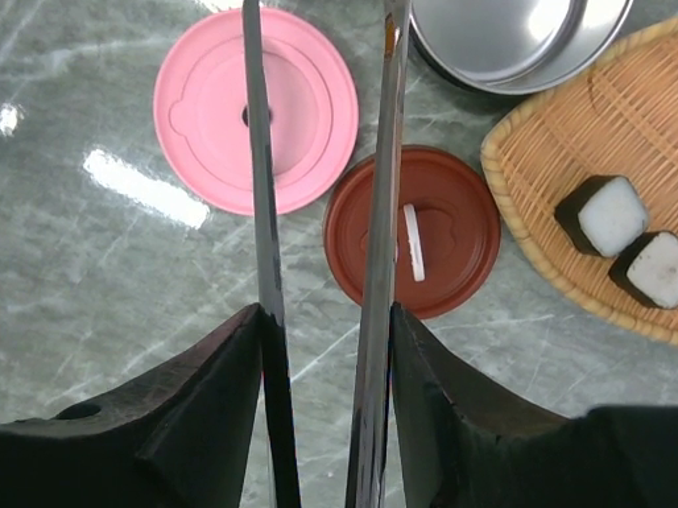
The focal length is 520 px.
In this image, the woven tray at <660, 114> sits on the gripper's right.
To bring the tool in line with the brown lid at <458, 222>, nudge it right.
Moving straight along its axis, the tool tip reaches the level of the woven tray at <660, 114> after 0.195 m.
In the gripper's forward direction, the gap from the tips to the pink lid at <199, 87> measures 0.189 m.
